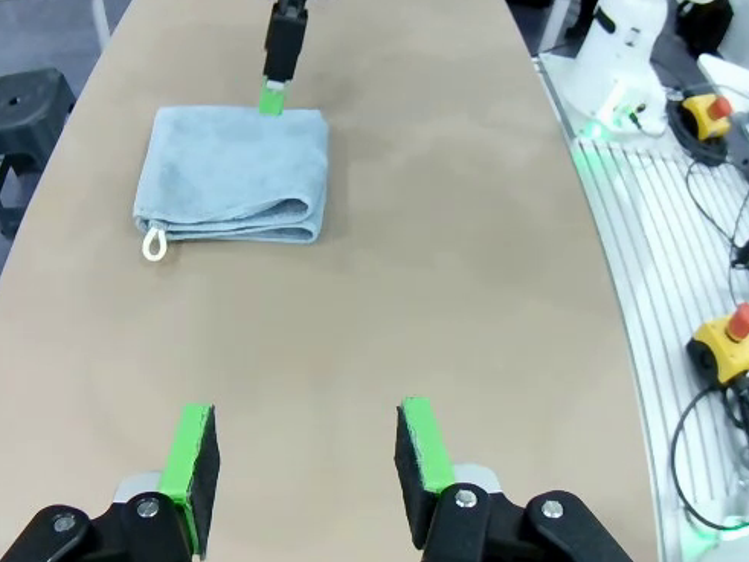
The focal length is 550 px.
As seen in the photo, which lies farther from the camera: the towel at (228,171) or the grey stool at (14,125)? the grey stool
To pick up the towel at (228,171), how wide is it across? about 18.7 cm
